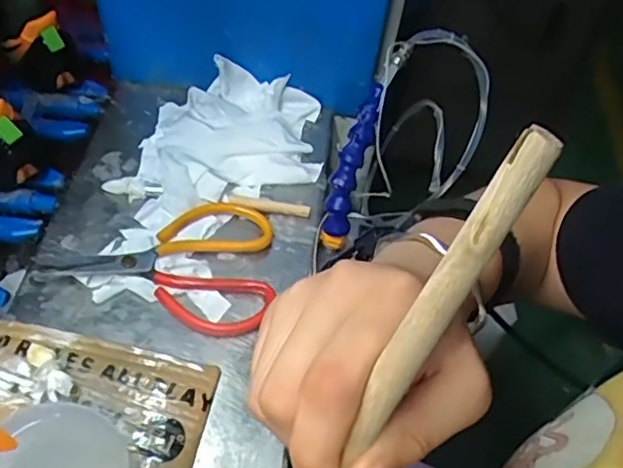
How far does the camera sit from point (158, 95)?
0.676 meters

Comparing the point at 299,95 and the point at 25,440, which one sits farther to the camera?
the point at 299,95

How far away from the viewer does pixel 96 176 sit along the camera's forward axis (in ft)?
1.940

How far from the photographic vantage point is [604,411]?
255 millimetres

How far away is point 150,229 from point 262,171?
12.4cm

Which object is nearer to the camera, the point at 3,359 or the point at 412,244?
the point at 412,244

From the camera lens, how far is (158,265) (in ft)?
1.727

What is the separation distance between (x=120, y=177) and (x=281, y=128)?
16.7cm

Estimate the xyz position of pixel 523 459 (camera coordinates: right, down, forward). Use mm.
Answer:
(93, 100, 270)

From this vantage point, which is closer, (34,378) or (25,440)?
(25,440)

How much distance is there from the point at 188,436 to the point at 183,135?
0.291 meters

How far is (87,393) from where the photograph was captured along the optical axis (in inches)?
17.43

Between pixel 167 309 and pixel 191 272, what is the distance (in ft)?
0.122

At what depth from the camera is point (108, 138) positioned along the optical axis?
62.8 cm

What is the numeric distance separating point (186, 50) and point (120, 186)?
18.1cm

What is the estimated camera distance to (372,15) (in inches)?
23.91

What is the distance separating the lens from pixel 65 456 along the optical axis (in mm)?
363

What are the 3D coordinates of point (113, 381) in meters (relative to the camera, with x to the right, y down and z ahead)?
(-0.146, 0.109, 0.451)

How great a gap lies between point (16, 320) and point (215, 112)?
0.270 metres

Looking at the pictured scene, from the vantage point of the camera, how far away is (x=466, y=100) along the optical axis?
0.620 meters

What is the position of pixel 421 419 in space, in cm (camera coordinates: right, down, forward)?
(3.5, 5.9, 19.3)

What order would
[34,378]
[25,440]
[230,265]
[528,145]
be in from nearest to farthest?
1. [528,145]
2. [25,440]
3. [34,378]
4. [230,265]

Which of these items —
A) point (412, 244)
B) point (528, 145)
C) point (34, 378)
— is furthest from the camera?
point (34, 378)
